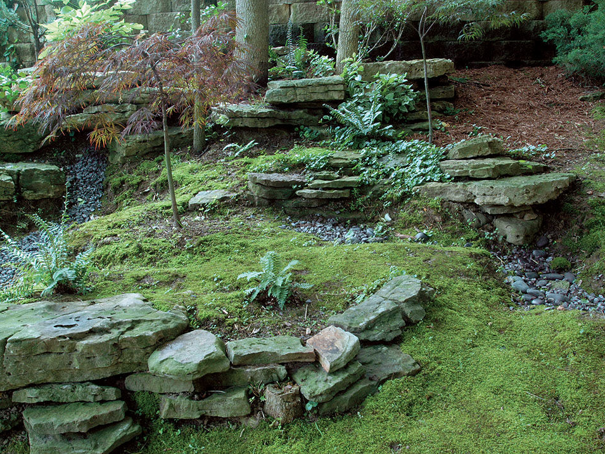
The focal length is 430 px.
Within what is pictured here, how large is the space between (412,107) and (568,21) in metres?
4.33

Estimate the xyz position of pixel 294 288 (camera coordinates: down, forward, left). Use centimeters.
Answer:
(56, 392, 7)

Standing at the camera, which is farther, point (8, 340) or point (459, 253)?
point (459, 253)

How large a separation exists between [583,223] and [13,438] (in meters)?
5.60

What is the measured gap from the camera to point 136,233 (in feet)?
17.6

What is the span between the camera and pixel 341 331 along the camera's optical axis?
10.3ft

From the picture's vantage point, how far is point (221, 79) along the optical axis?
188 inches

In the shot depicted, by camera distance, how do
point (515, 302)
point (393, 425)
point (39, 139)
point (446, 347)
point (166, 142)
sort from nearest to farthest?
point (393, 425) < point (446, 347) < point (515, 302) < point (166, 142) < point (39, 139)

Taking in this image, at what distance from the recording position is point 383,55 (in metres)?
9.48

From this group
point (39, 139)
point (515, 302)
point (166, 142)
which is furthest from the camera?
point (39, 139)

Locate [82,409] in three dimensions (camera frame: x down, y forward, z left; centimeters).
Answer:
(120, 284, 145)

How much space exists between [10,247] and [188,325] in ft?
6.70

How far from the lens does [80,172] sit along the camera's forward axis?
8.18 metres

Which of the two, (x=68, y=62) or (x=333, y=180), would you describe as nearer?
(x=68, y=62)

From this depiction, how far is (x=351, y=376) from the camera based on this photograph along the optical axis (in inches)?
114

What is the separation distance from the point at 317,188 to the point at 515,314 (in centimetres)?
297

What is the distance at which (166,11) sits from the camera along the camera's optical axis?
36.1 feet

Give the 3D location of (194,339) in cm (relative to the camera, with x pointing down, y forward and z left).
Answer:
(82, 312, 79)

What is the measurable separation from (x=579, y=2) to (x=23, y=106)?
1090cm

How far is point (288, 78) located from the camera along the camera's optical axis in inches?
322

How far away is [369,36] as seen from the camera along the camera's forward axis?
8828 millimetres

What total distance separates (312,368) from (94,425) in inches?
57.7

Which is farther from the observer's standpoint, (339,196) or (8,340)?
(339,196)
